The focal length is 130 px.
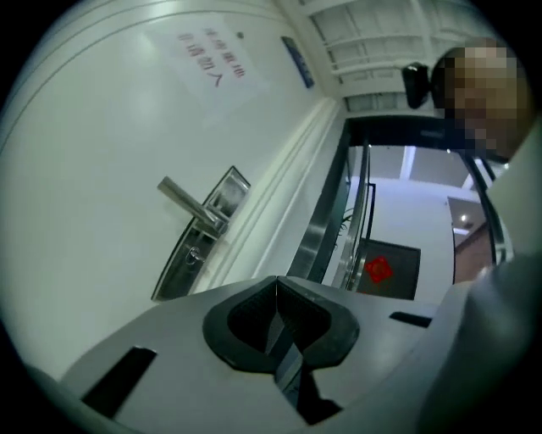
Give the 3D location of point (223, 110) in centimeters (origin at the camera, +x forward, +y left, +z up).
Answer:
(22.8, 10.7, 23.7)

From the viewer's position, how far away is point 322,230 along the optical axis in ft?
1.634

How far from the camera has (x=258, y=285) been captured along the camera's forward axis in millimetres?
90

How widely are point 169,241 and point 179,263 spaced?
0.161ft

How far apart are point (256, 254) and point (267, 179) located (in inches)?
7.92

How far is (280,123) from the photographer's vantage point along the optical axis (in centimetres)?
36.5

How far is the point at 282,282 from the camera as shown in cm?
9.5

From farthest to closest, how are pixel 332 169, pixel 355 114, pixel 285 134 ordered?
pixel 355 114
pixel 332 169
pixel 285 134

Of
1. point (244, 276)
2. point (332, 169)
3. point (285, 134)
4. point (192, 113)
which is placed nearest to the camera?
point (192, 113)

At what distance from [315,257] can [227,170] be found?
409 mm

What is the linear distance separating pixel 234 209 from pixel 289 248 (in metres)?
0.251

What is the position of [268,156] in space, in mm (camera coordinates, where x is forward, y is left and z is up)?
(351, 11, 175)

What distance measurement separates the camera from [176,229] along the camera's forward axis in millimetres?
211

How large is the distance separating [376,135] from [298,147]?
110.9cm

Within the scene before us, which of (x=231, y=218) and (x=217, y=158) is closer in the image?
(x=217, y=158)

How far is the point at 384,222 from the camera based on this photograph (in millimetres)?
2592

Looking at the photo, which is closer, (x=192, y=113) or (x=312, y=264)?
(x=192, y=113)

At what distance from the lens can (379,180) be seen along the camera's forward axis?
10.216 ft

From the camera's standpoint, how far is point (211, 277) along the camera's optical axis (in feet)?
0.832

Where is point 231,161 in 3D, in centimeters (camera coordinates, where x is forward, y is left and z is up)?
(27.3, 9.2, 12.6)

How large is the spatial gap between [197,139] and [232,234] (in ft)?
0.703

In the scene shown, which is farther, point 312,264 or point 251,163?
point 312,264

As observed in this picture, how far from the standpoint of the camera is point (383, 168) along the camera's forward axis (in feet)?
9.220
